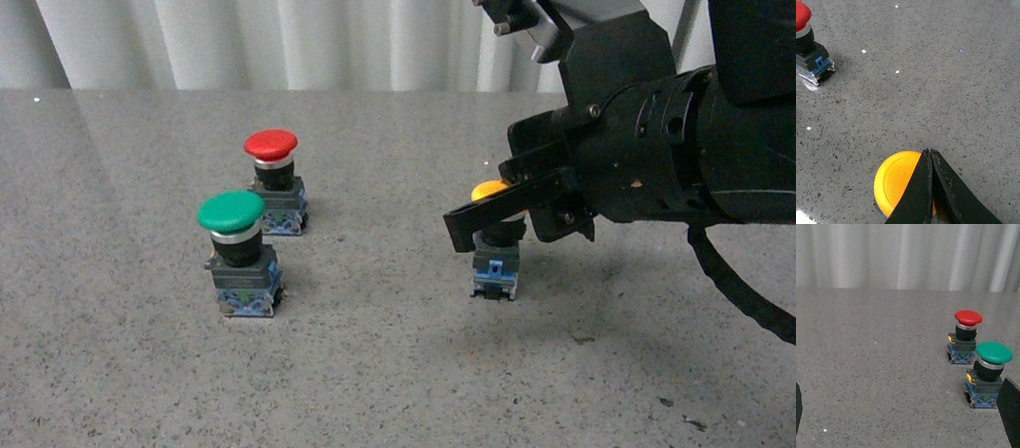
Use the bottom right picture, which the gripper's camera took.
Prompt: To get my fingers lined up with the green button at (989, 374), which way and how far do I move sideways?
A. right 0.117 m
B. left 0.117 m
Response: A.

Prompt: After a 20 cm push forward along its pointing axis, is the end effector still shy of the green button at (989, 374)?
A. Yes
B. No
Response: B.

